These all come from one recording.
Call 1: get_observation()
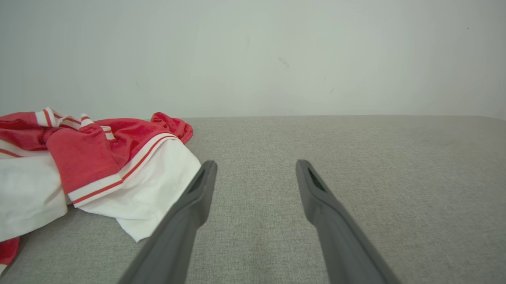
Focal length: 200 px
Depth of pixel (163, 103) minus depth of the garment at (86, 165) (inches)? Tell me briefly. Depth difference is 16.2 in.
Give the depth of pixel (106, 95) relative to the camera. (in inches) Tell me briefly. Pixel (106, 95) sits about 23.2 in away.
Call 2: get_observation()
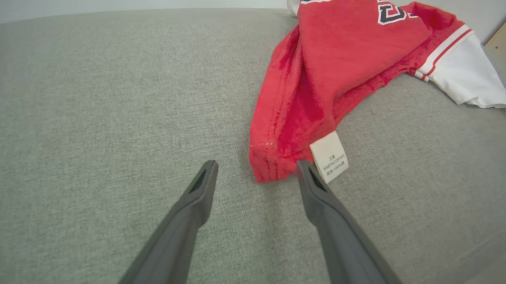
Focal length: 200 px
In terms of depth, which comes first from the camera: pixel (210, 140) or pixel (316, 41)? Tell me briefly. That would be pixel (210, 140).
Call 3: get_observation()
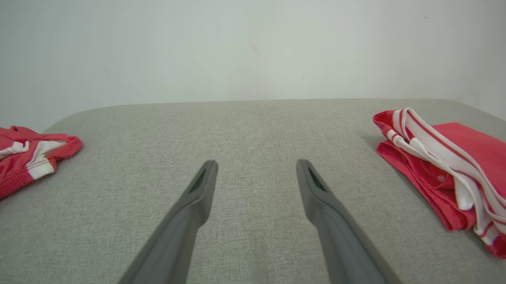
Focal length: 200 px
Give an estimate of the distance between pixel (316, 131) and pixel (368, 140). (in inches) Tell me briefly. Roughly 3.1 in in a straight line.
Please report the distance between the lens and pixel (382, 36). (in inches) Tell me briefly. 24.2 in, roughly.
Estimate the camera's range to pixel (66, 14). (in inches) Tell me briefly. It's roughly 18.4 in from the lens.
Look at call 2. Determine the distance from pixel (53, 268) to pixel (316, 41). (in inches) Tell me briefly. About 9.1 in, straight-line.
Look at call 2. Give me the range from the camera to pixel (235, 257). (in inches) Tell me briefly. That's 4.3 in.
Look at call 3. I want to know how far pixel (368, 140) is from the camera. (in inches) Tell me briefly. It's 11.9 in away.
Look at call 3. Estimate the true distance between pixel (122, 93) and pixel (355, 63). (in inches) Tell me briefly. That's roughly 29.8 in.
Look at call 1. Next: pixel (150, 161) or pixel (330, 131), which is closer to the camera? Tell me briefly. It looks like pixel (150, 161) is nearer.
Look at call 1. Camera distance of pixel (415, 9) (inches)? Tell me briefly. It's roughly 20.0 in from the lens.
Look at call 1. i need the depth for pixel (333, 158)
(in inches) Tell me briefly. Maybe 11.3 in.
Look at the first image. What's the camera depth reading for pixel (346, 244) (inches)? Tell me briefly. It's roughly 2.4 in from the lens.
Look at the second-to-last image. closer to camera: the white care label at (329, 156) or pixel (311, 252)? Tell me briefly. Pretty sure it's pixel (311, 252).
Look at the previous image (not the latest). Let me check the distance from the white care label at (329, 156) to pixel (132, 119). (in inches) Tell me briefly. Roughly 5.8 in in a straight line.
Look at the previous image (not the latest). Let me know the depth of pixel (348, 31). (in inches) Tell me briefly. It's roughly 7.3 in from the lens.
